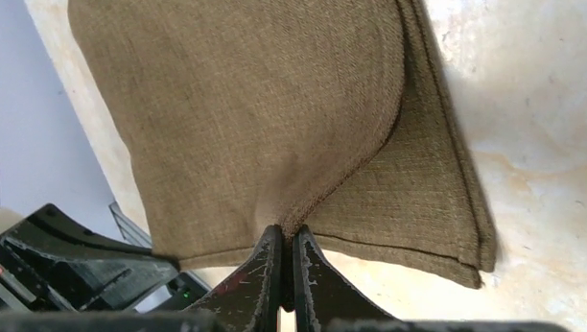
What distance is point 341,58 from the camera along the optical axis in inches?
6.88

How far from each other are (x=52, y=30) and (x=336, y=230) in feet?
1.590

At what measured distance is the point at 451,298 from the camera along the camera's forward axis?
19.4 cm

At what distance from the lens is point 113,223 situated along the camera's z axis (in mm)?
766

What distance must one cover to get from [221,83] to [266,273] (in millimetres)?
166

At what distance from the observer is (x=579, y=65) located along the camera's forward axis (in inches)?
4.49

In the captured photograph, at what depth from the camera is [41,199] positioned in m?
0.677

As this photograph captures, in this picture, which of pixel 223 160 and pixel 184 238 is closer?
pixel 223 160

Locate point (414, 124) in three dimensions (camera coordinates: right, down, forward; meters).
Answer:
(0.047, -0.016, 0.162)

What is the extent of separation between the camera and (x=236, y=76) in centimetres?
23.0

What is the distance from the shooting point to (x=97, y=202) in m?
0.739

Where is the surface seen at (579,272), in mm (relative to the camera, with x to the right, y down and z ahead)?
(100, 37, 140)

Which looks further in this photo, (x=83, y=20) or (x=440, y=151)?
(x=83, y=20)

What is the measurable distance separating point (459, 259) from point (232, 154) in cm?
14.8

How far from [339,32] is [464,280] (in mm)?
118

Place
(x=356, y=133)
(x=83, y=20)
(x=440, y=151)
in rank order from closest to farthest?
1. (x=440, y=151)
2. (x=356, y=133)
3. (x=83, y=20)

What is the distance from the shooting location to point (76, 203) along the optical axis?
2.345 feet

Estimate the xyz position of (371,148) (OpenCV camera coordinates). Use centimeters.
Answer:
(3.4, -0.8, 18.0)

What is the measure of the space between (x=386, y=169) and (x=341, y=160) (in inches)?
0.92

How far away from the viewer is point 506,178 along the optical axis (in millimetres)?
146

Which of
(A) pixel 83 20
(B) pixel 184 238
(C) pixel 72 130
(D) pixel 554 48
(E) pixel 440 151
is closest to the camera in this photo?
(D) pixel 554 48

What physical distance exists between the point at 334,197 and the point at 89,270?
0.204 metres

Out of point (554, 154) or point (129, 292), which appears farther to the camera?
point (129, 292)
